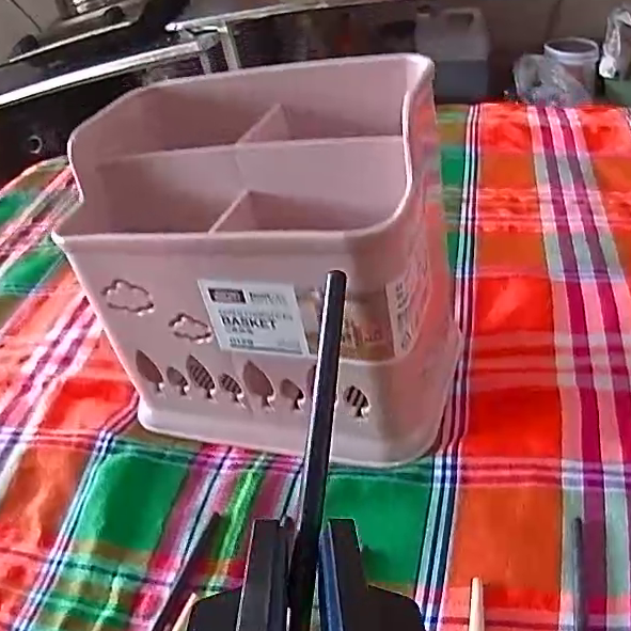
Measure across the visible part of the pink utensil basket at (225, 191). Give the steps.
Real size ≈ 17.2 cm
Opposite edges: (235, 72), (274, 451)
Size in pixels = sqrt((274 - 235)^2 + (451 - 72)^2) = 381 px
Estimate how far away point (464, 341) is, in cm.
31.0
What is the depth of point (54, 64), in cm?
120.1
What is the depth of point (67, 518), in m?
0.283
